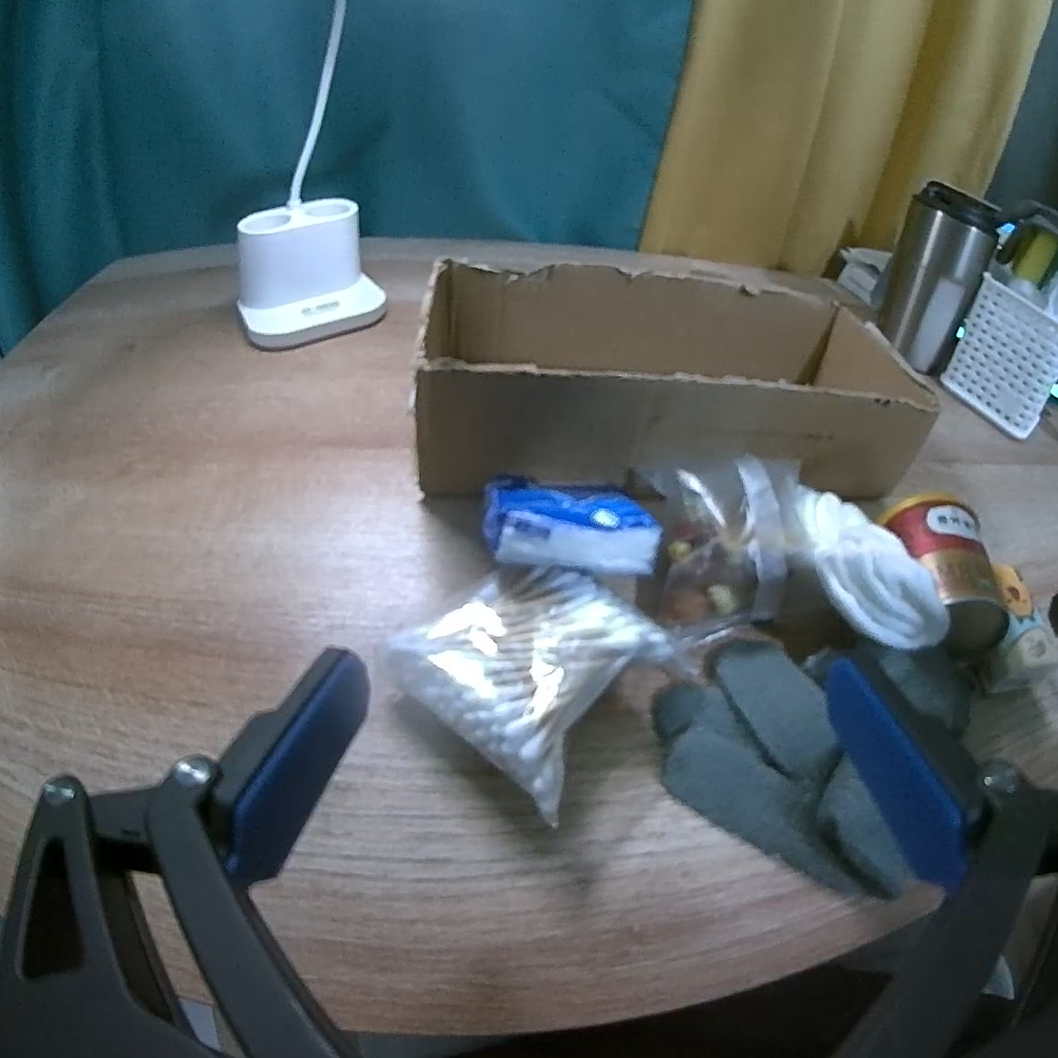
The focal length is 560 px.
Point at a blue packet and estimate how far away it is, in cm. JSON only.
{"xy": [598, 530], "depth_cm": 17.9}
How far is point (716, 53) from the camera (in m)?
0.385
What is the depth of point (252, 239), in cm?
28.9
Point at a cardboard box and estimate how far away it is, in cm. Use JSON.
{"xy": [704, 354], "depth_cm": 33.9}
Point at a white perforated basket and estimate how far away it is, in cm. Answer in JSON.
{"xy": [1011, 354], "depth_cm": 36.1}
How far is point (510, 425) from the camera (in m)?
0.213
